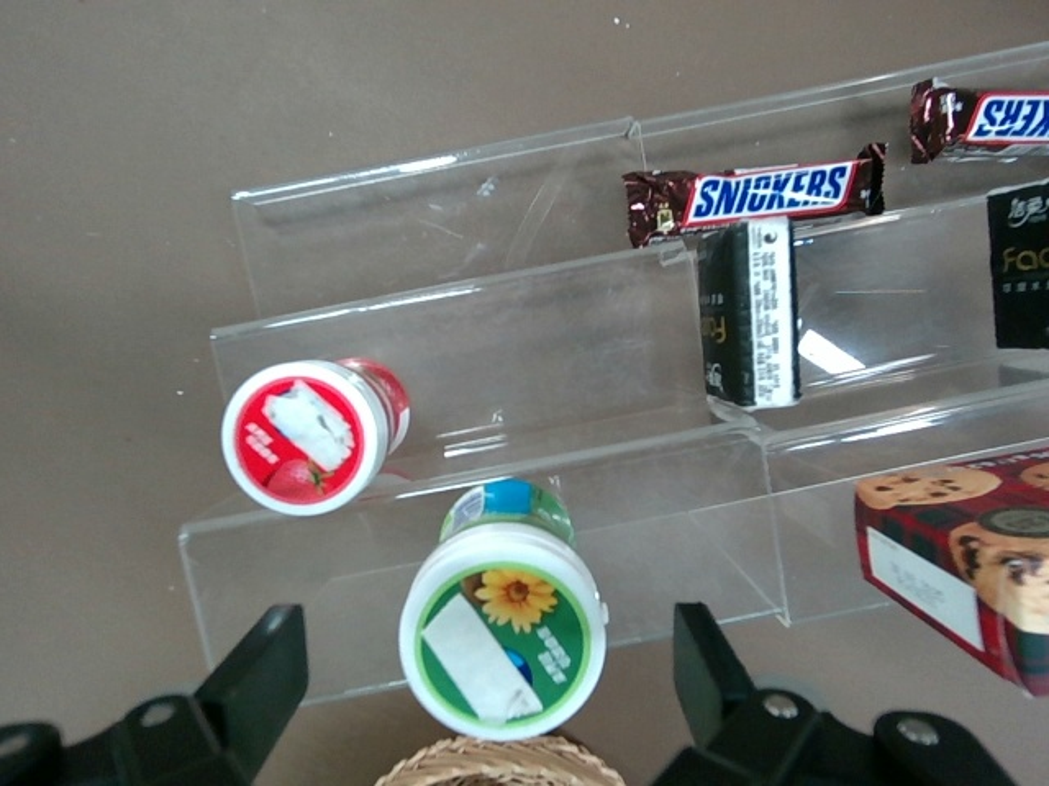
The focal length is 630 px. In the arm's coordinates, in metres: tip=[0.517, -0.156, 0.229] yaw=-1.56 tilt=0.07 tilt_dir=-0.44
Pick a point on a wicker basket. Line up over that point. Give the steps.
Wicker basket: pixel (464, 760)
Going straight down, the gripper lands at: (493, 603)
Gap right in the picture: about -0.028 m
Gap up in the picture: about -0.174 m
Picture right, in the arm's axes = (cos(yaw), sin(yaw)) = (cos(-1.56), sin(-1.56)) = (0.011, -1.000)
Picture up, in the arm's axes = (-sin(yaw), cos(yaw)) = (1.000, 0.011)
Move = gap right * picture right + gap up * picture up = -0.028 * (0.011, -1.000) + (-0.174) * (1.000, 0.011) = (-0.174, 0.026) m
New position = tip + move = (0.517, -0.156) + (-0.174, 0.026) = (0.343, -0.130) m
Length of the move = sqrt((-0.174)^2 + 0.026^2) = 0.176 m
Lined up to begin with (within 0.02 m)? 0.176 >= 0.02, so no
